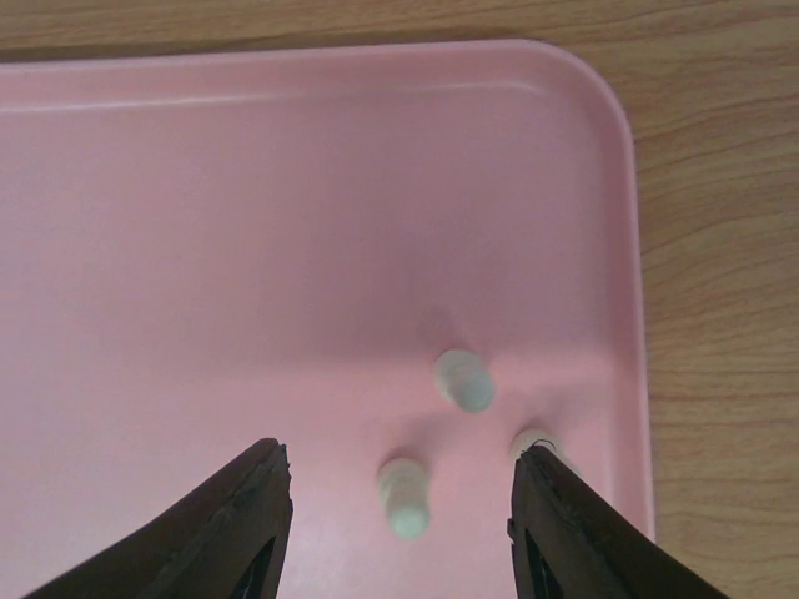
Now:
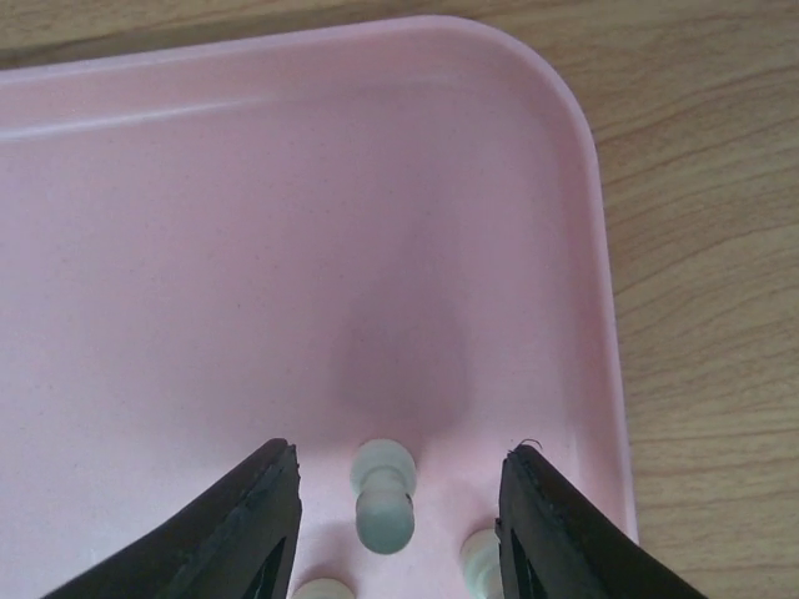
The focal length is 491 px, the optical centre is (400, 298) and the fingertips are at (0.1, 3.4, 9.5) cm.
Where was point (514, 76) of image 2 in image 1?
[571, 84]
